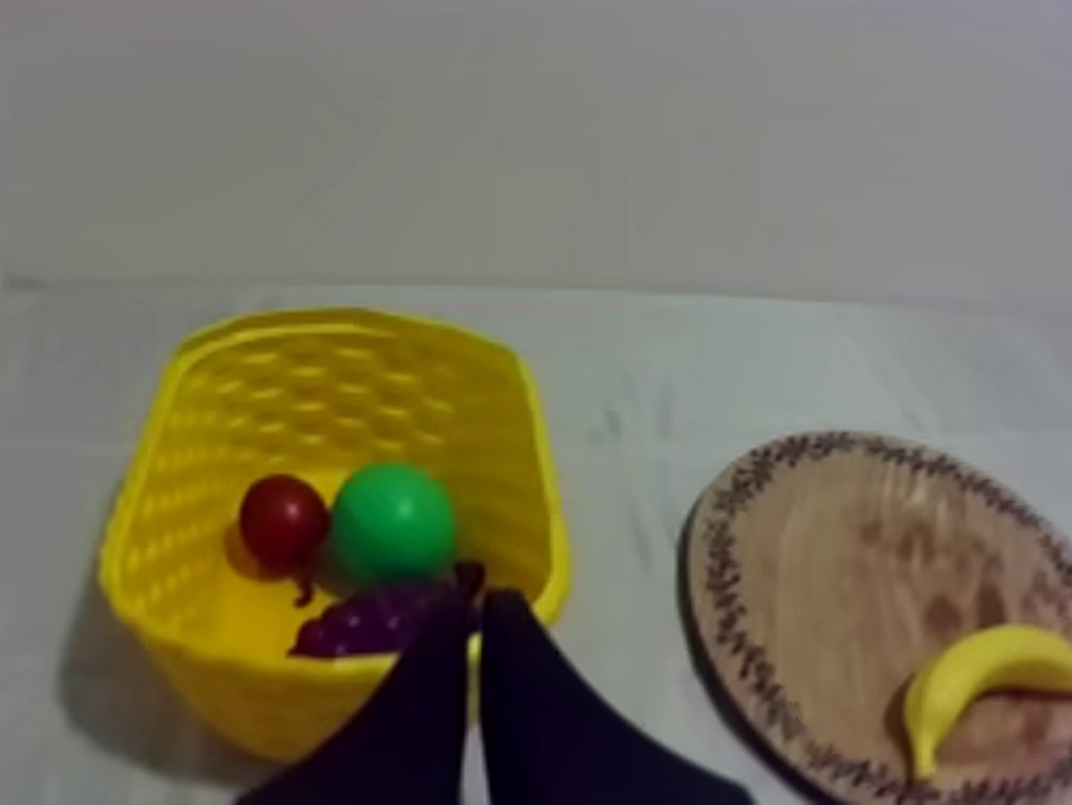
Going by the picture, should the yellow basket at <309, 392> be shifted left or right to make it more off-centre?
Left
If only the left half of the picture were kept, would the wooden board at <867, 551> be cropped out?
Yes
From the camera's view, which side of the small red fruit at <283, 506> faces away from the banana, right or left, so a sideways reach there won't hit the banana?
Left
To shift the view from the banana toward the small red fruit at <283, 506>, should the camera pan right or left?
Left
